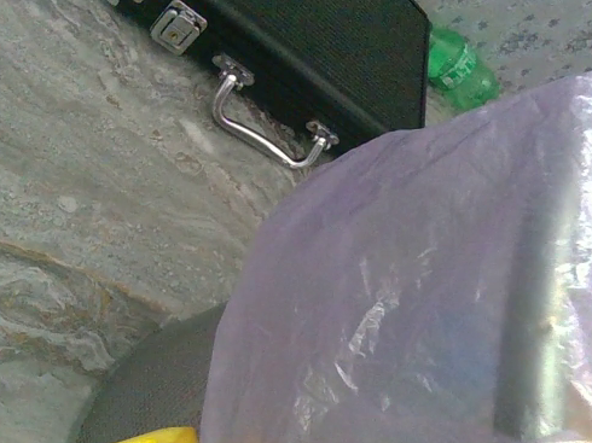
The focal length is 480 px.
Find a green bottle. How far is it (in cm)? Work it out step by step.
Position in the image: (469, 85)
Edges: (435, 85), (475, 54)
Size in the image = √((475 - 435)² + (85 - 54)²) = 51 px
Real size ≈ 6.1 cm
Distance = focal length × real size / size in the image = 480 × 6.1 / 51 = 57.4 cm
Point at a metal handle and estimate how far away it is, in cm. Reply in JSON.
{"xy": [234, 76], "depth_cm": 36.1}
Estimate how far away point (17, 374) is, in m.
0.255
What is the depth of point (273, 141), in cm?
41.8
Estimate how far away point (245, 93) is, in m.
0.394
